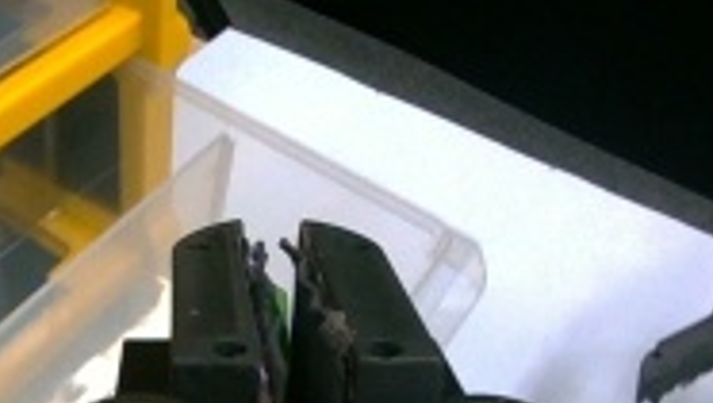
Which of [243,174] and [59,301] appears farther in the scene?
[243,174]

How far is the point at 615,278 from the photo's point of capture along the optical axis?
1.656ft

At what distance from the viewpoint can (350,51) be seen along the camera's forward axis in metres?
1.65

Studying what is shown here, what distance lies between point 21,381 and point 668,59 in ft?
4.54

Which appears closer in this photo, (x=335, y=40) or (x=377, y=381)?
(x=377, y=381)

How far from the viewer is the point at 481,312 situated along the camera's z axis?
466mm

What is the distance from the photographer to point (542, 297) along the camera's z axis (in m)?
0.48

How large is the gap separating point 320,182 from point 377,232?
0.066ft

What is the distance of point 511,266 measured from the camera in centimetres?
49.5

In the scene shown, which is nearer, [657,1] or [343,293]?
[343,293]

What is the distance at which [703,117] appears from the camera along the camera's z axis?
1455 mm

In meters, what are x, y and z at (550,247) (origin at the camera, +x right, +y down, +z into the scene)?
(0.109, 0.028, 0.513)

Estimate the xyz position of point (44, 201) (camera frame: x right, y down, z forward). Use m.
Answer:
(-0.112, -0.001, 0.287)

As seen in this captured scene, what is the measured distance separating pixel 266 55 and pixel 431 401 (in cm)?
55.0

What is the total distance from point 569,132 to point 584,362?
3.827 feet

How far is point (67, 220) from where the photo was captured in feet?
0.95

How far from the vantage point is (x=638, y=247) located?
0.53 meters

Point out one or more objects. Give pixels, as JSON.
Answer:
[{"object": "clear drawer", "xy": [339, 201]}]
